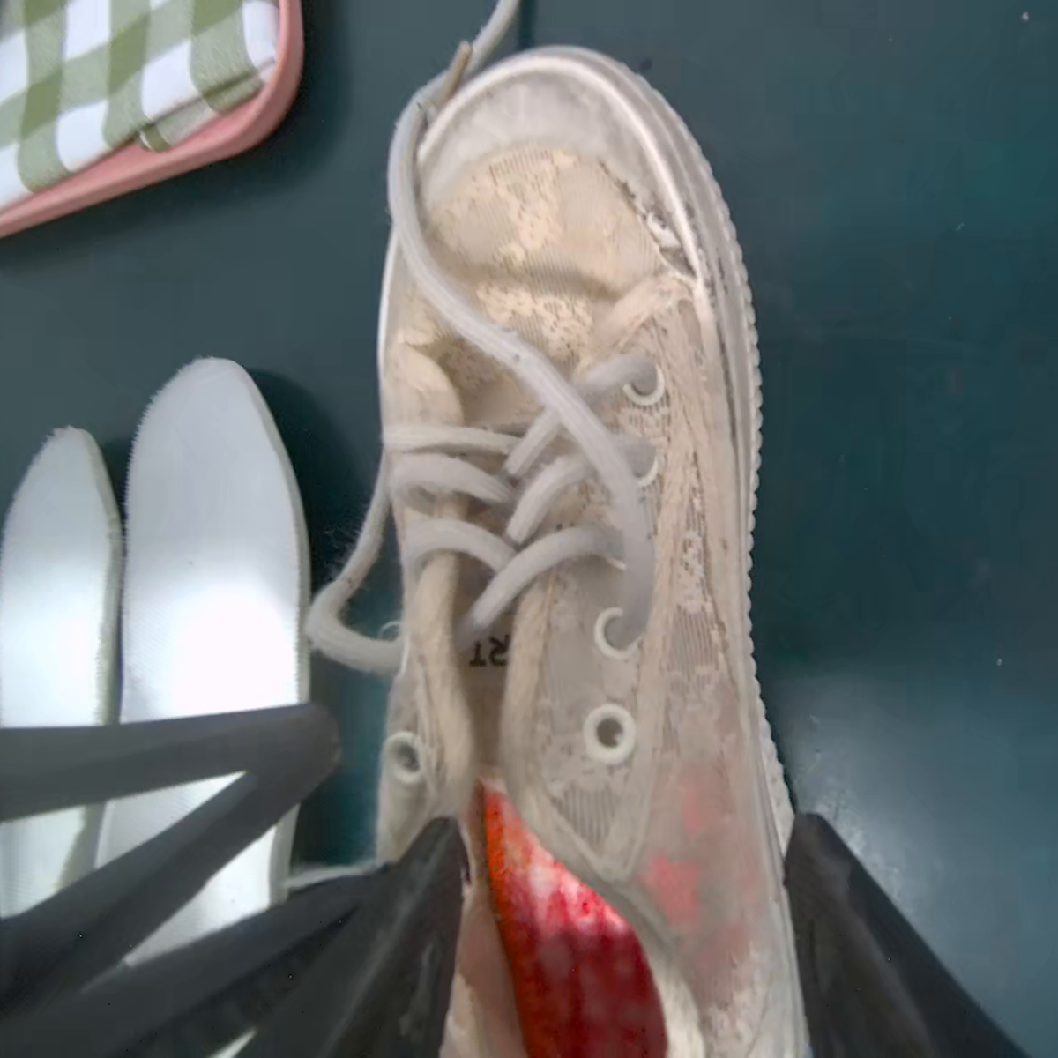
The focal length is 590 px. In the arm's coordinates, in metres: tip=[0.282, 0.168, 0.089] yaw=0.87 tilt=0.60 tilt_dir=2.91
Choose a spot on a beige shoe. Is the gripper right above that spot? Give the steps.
Beige shoe: pixel (587, 402)
Where the gripper would land: (615, 847)
Error right in the picture ≈ -0.008 m
Error up in the picture ≈ 0.073 m
Picture right, in the arm's axes = (cos(yaw), sin(yaw)) = (cos(0.87), sin(0.87)) = (0.645, 0.764)
Picture up, in the arm's axes = (-sin(yaw), cos(yaw)) = (-0.764, 0.645)
Move = error right × picture right + error up × picture up = -0.008 × (0.645, 0.764) + 0.073 × (-0.764, 0.645) = (-0.061, 0.041) m
Goal = tip + move = (0.282, 0.168) + (-0.061, 0.041) = (0.221, 0.209) m
Length of the move = √((-0.061)² + 0.041²) = 0.073 m
Lined up (within 0.02 m)? 0.073 ≥ 0.02, so no
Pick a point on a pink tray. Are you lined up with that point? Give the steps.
Pink tray: pixel (134, 167)
Where the gripper would land: (615, 847)
Error right in the picture ≈ -0.201 m
Error up in the picture ≈ 0.179 m
Picture right, in the arm's axes = (cos(yaw), sin(yaw)) = (cos(0.87), sin(0.87)) = (0.645, 0.764)
Picture up, in the arm's axes = (-sin(yaw), cos(yaw)) = (-0.764, 0.645)
Move = error right × picture right + error up × picture up = -0.201 × (0.645, 0.764) + 0.179 × (-0.764, 0.645) = (-0.266, -0.038) m
Goal = tip + move = (0.282, 0.168) + (-0.266, -0.038) = (0.016, 0.130) m
Length of the move = √((-0.266)² + (-0.038)²) = 0.269 m
Lined up (within 0.02 m)? 0.269 ≥ 0.02, so no
